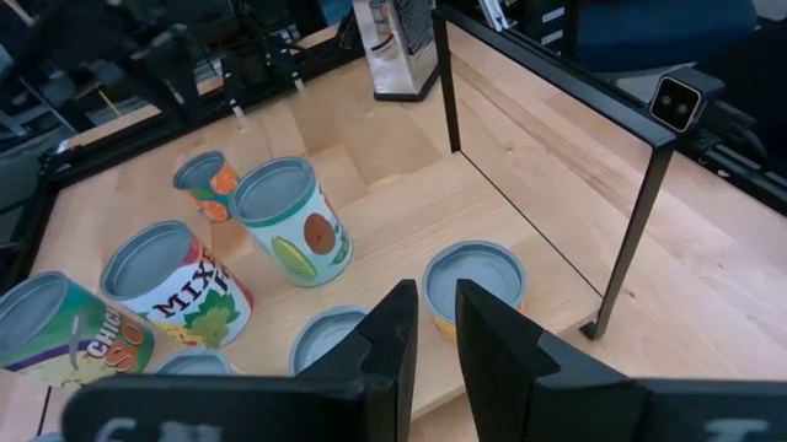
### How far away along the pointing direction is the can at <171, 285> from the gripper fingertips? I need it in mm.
about 126 millimeters

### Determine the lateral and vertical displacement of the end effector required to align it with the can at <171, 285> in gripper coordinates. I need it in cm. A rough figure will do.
15 centimeters left and 7 centimeters down

